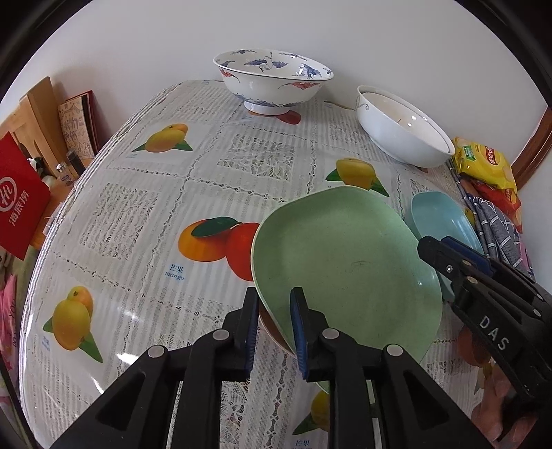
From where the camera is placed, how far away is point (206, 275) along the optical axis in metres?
0.160

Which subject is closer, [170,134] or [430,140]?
[170,134]

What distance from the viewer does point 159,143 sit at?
0.225 meters

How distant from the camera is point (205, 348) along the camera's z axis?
67 mm

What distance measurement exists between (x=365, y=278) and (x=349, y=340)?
84mm

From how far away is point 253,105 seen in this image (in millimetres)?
276

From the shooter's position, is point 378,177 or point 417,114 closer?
point 378,177

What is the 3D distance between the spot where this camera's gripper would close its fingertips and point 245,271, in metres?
0.043

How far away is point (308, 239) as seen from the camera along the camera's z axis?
5.70 inches

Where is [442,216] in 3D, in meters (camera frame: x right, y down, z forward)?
(0.236, -0.034, 0.225)

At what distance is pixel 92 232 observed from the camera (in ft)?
0.516

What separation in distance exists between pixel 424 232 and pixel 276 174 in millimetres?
188

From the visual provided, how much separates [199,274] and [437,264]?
0.177 meters

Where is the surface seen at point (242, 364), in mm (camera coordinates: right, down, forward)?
(-11, 44, 65)

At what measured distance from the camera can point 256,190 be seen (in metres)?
0.205

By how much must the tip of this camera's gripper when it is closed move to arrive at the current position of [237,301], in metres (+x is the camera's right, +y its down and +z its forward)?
(-0.026, 0.011, 0.023)

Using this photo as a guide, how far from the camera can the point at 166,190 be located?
19.2 centimetres

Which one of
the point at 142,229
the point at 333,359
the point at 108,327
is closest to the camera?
the point at 333,359

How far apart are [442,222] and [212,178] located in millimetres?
296

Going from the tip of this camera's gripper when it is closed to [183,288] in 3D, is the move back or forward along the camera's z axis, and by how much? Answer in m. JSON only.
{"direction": "forward", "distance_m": 0.021}

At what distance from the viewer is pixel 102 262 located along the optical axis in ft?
0.481

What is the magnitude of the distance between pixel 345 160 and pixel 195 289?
8.74 inches

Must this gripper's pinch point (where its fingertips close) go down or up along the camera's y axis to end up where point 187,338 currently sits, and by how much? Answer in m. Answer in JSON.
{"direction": "down", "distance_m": 0.037}

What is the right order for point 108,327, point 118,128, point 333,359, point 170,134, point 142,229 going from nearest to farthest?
point 333,359
point 108,327
point 142,229
point 170,134
point 118,128

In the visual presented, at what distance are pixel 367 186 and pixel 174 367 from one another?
25.0 cm

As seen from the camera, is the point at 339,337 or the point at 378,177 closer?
the point at 339,337

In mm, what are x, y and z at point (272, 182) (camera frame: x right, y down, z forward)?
(-1, -59, 212)
